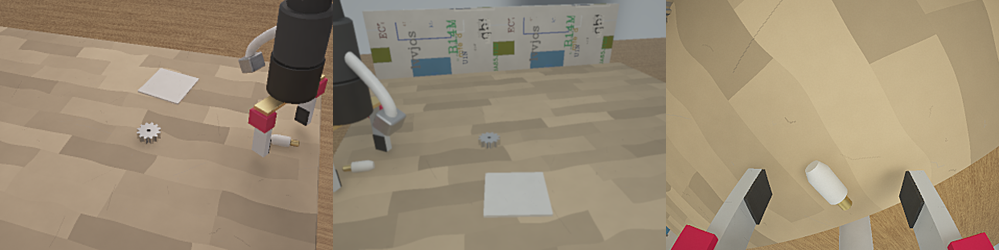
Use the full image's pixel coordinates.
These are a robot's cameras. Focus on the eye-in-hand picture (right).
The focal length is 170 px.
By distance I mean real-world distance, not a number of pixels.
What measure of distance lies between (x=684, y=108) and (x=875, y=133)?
0.150 metres

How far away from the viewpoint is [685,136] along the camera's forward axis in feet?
0.370

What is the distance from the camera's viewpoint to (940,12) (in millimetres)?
70

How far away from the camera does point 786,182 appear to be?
12.1 cm

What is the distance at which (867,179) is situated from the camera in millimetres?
115

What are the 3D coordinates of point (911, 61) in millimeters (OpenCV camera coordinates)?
(43, -37, 84)

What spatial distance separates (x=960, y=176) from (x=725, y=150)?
4.981 ft

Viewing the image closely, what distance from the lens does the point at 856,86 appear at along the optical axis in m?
0.092

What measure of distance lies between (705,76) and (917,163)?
163 mm

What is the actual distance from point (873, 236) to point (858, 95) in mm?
1743

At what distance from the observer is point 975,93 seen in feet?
0.279

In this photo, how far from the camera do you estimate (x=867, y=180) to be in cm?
11.6

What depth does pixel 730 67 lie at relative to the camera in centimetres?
9.1

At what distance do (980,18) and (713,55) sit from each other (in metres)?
0.176

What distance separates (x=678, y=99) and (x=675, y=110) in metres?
0.012

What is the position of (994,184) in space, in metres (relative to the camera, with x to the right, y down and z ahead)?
(1.657, 0.531, 1.075)

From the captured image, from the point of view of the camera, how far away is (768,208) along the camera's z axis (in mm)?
136

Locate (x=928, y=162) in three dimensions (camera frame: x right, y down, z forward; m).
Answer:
(0.070, 0.026, 0.107)
